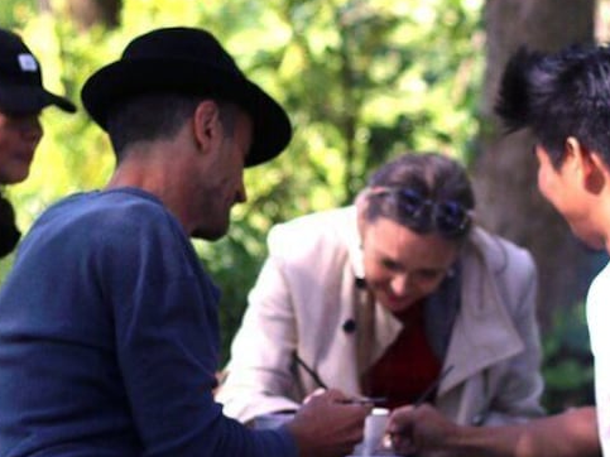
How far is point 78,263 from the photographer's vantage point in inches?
202

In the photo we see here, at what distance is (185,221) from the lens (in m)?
5.56

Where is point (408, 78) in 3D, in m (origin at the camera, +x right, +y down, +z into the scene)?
(0.51, -0.74, 14.71)

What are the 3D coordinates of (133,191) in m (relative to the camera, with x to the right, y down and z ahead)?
(-0.31, -0.07, 5.32)

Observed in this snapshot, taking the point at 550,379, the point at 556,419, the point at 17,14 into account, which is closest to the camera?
the point at 556,419

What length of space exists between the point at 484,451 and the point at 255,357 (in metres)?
1.09

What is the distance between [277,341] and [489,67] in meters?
3.98

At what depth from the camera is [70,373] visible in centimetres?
512

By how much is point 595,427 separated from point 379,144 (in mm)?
6085

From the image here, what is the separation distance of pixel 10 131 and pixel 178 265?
7.90 ft

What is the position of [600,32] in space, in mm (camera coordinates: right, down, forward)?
(2546, -1693, 25615)

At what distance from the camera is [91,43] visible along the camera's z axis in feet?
57.1

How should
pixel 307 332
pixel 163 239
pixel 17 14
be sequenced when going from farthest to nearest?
pixel 17 14, pixel 307 332, pixel 163 239

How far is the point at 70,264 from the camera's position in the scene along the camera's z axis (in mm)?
5138

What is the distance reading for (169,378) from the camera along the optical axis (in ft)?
16.6

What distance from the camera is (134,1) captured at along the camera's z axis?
673 inches

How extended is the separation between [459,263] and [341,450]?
188 centimetres

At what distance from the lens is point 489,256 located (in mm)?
7786

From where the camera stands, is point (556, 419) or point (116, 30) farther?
point (116, 30)

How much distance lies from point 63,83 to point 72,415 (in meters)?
11.7

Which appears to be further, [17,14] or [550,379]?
[17,14]

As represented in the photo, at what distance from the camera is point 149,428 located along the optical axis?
509cm

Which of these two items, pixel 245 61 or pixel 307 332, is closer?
pixel 307 332
